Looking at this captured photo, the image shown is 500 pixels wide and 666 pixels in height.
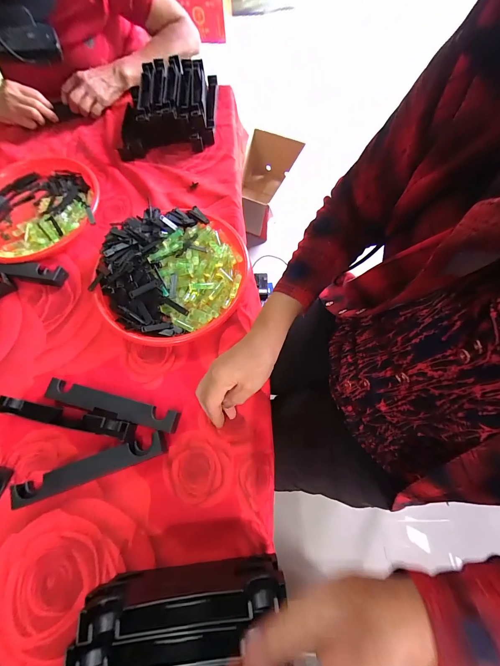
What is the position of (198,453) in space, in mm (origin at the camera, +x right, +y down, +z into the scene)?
(-71, 165, 388)

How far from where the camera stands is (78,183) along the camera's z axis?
0.56 m

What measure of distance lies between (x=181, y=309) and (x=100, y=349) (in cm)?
14.5

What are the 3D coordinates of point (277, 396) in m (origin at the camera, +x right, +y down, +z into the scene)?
(0.052, 0.122, 0.539)

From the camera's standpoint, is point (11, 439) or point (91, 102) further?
point (91, 102)

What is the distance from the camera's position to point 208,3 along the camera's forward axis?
1.31 metres

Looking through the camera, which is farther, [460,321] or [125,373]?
[125,373]

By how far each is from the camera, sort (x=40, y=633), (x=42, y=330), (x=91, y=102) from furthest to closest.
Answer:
(x=91, y=102) > (x=42, y=330) > (x=40, y=633)

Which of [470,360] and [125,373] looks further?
[125,373]

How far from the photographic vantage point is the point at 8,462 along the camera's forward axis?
0.39 m

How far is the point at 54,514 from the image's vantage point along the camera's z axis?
0.37 m

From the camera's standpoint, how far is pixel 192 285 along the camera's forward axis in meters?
0.45

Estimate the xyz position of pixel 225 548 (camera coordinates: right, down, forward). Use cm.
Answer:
(-3.0, 26.9, 35.2)

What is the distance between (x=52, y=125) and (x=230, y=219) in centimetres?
47.8

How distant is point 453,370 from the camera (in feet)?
0.80

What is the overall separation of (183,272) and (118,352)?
0.16 m

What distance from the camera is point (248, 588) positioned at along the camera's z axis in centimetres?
28.2

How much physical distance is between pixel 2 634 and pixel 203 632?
27.0 cm

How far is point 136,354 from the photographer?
17.40 inches

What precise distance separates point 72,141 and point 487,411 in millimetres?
837

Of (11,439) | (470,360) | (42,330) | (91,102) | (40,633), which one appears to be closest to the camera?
(470,360)

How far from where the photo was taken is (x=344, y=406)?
43.7cm

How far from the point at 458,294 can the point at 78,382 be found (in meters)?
0.48
